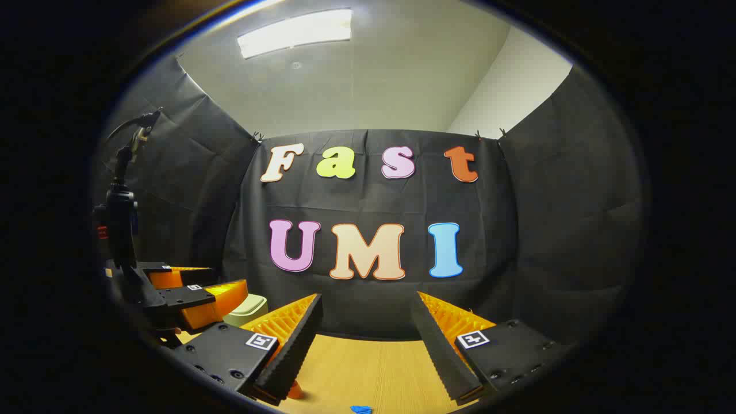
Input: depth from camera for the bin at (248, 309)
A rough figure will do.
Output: 41 cm
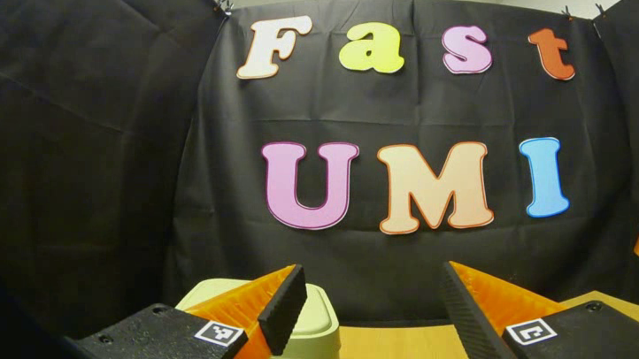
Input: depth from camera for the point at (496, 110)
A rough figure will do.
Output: 72 cm
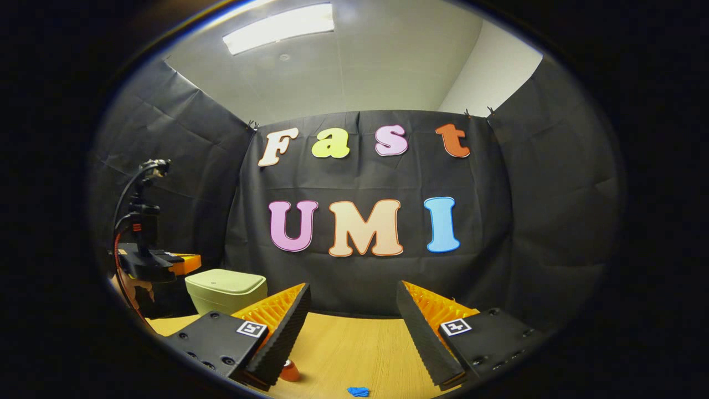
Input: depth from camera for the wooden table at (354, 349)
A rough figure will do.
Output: 46 cm
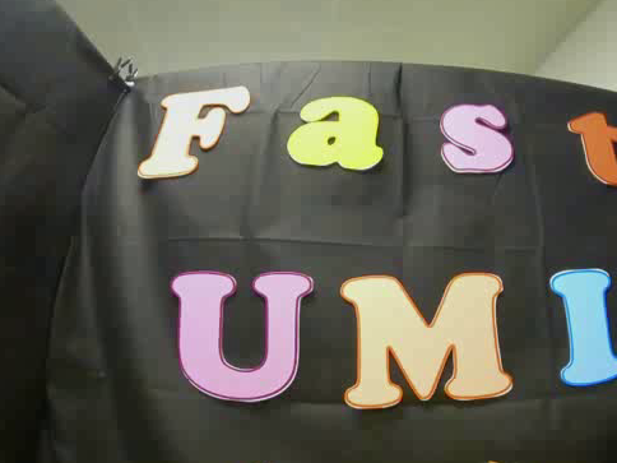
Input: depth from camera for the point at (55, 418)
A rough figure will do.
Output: 74 cm
